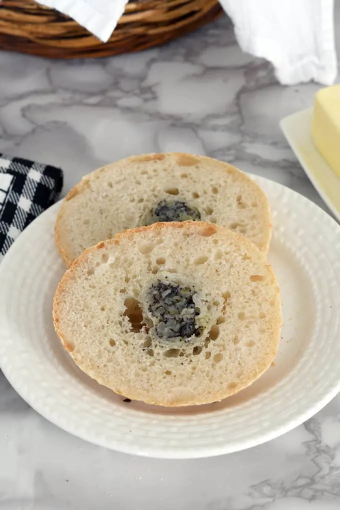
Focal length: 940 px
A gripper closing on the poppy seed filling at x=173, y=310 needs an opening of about 0.021 m.
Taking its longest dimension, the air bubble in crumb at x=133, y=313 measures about 0.017 m.
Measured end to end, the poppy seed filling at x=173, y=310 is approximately 0.032 m.
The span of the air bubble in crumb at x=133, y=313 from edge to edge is 0.008 m.
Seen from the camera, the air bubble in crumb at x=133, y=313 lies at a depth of 0.456 m.
